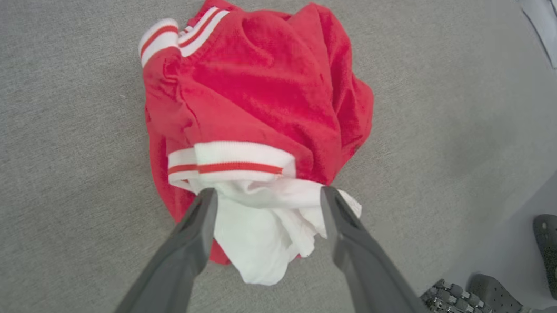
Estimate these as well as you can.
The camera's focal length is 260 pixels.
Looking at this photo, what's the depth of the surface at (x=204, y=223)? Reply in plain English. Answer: Maybe 3.3 inches.
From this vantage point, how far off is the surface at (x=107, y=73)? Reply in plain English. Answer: Roughly 8.0 inches from the viewpoint.
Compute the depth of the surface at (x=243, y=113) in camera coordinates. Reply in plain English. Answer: It's 5.4 inches away.
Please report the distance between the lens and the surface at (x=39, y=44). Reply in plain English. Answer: Depth: 7.7 inches.
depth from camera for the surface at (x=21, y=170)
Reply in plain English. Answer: 6.8 inches, roughly.
